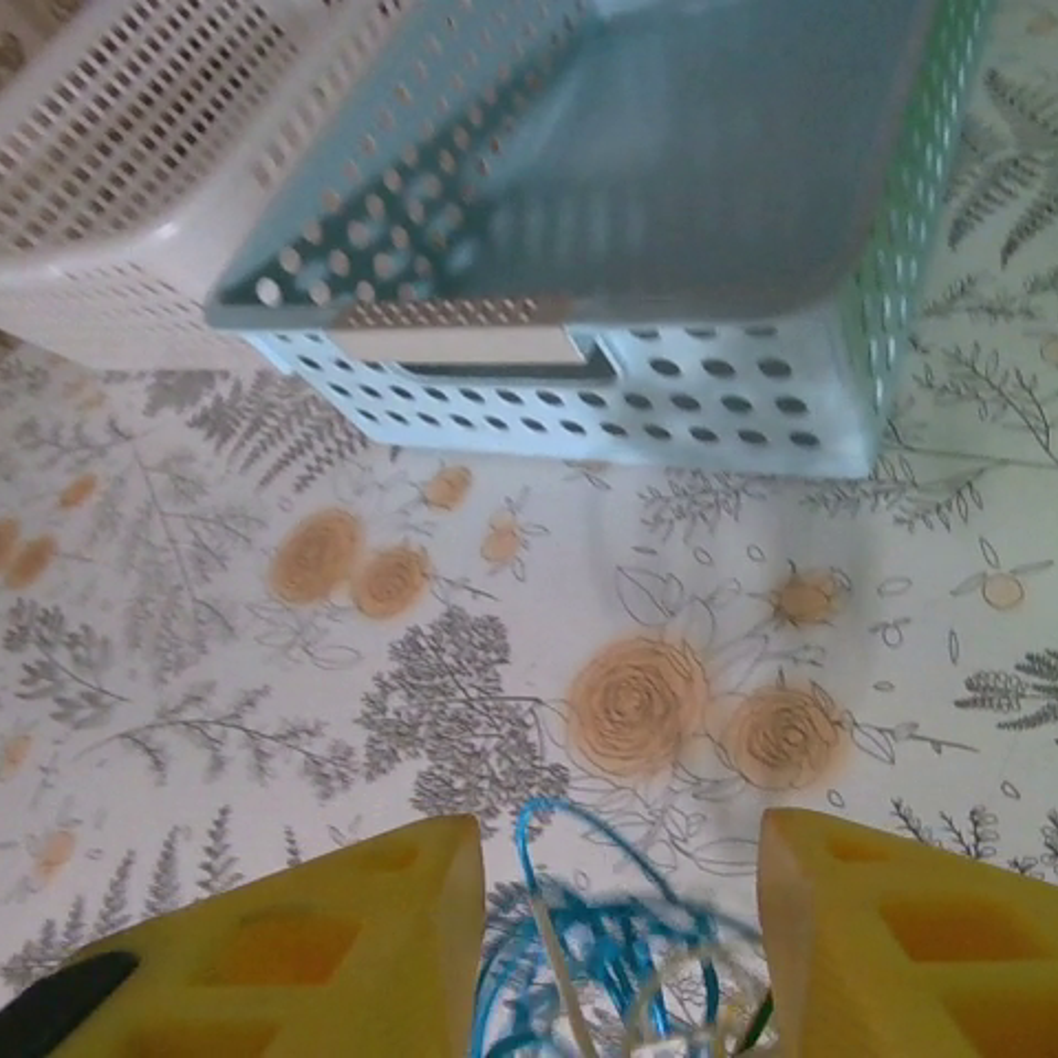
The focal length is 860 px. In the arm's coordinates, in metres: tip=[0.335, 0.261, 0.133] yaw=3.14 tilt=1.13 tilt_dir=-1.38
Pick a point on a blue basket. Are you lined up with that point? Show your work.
Blue basket: pixel (629, 386)
Going straight down, the gripper lands at: (835, 1007)
Error right in the picture ≈ -0.020 m
Error up in the picture ≈ 0.144 m
Picture right, in the arm's axes = (cos(yaw), sin(yaw)) = (cos(3.14), sin(3.14)) = (-1.000, 0.002)
Picture up, in the arm's axes = (-sin(yaw), cos(yaw)) = (-0.002, -1.000)
Move = error right * picture right + error up * picture up = -0.020 * (-1.000, 0.002) + 0.144 * (-0.002, -1.000) = (0.020, -0.144) m
Target = tip + move = (0.335, 0.261) + (0.020, -0.144) = (0.355, 0.117) m
Distance to move = sqrt(0.020^2 + (-0.144)^2) = 0.145 m
Lined up (within 0.02 m)? 0.145 >= 0.02, so no
